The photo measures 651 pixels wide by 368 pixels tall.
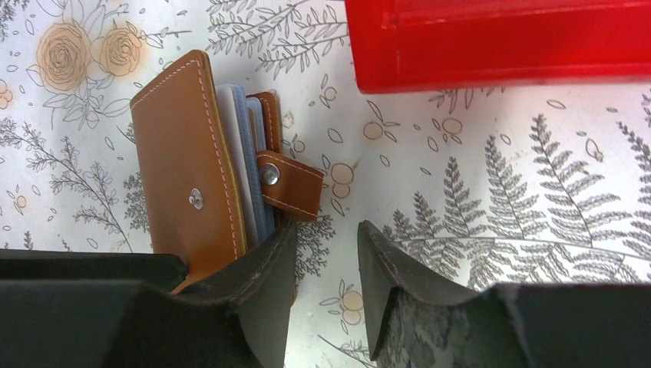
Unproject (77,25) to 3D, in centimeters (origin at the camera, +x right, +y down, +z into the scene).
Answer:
(-14.3, -9.3, 18.8)

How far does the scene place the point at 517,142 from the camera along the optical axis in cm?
13.7

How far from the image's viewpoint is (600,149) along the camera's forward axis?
0.130 m

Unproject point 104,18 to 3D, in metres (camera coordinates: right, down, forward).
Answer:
(-0.125, -0.094, 0.183)

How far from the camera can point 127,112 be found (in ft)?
0.597

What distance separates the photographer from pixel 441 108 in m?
0.143

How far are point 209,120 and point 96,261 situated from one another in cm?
7.4

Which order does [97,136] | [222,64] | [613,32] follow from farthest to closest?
[97,136]
[222,64]
[613,32]

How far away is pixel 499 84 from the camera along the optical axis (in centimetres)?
11.4

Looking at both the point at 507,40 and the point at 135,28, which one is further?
the point at 135,28

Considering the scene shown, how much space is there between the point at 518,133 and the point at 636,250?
0.063 m

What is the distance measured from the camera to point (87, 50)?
0.187 m

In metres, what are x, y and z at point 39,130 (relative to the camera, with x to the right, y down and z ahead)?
(-0.174, -0.035, 0.198)

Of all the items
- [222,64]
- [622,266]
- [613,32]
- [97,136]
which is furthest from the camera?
[97,136]

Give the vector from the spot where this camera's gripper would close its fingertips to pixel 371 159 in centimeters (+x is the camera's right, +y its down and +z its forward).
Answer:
(2.0, -3.1, 0.2)

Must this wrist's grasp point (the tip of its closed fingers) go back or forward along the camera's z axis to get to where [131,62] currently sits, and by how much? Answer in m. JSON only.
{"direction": "forward", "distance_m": 0.031}

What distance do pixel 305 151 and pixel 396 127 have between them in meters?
0.043

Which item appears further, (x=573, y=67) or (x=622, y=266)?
(x=622, y=266)

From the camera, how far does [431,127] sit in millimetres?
144

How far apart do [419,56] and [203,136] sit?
81mm

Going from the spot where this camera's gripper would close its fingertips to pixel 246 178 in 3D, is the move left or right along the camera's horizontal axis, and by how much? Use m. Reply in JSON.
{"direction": "left", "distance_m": 0.031}

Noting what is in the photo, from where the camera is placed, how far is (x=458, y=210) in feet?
0.470

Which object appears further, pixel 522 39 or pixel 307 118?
pixel 307 118

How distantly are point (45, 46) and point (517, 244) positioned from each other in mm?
274

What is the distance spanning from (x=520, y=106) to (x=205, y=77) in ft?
0.408

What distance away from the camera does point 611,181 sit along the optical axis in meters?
0.129

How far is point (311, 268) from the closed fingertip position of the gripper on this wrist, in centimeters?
2.5
